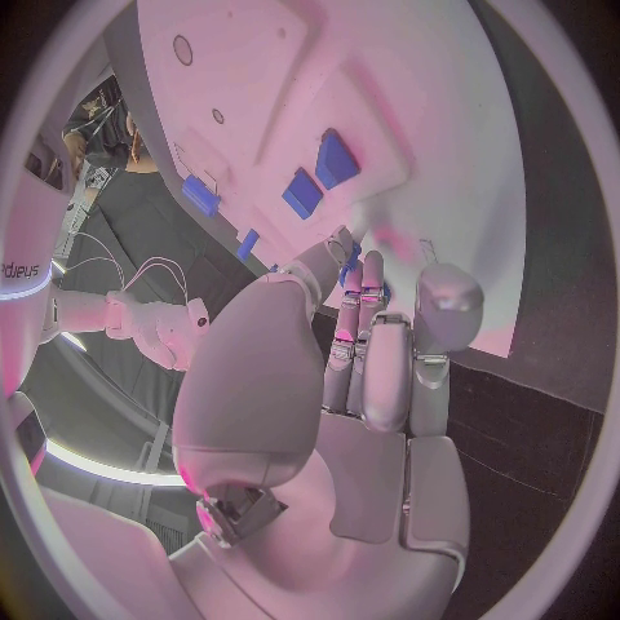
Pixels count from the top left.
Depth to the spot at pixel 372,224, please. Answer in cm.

11.2 cm

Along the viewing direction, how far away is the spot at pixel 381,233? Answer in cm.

11.3 cm

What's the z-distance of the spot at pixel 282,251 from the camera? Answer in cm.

24.8 cm

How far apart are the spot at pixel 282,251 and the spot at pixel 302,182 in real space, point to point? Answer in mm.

148 mm

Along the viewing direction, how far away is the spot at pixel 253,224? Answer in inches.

8.9 in

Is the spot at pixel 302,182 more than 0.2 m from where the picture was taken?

no

